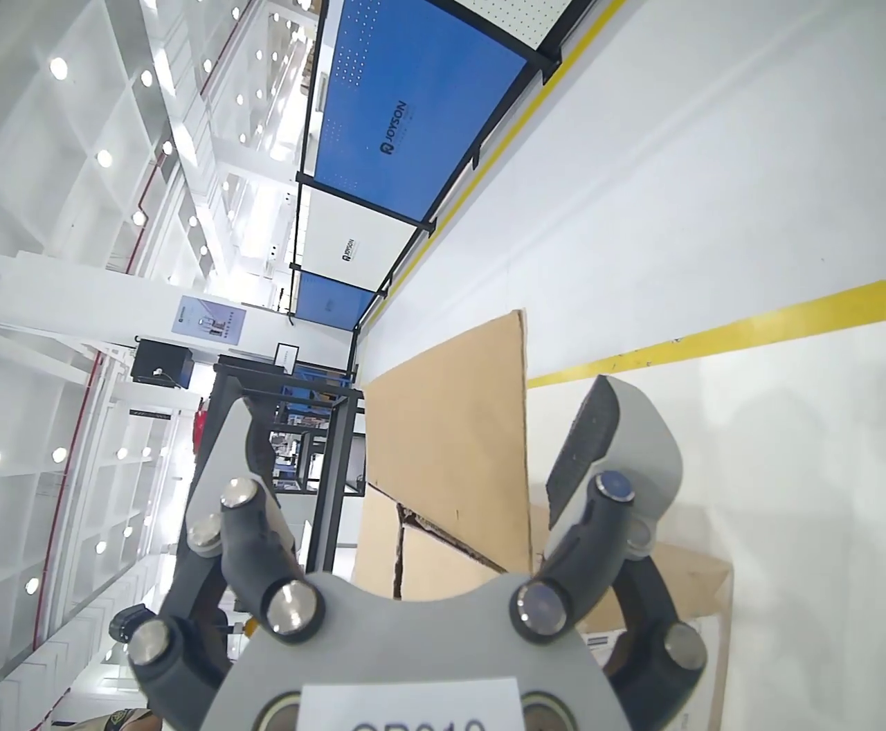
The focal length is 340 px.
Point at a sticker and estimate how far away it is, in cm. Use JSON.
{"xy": [466, 704], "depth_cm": 4.9}
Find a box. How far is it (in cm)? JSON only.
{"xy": [450, 518], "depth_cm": 18.8}
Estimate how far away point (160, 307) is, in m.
3.41
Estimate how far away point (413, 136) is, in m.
2.10
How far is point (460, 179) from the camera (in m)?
2.51
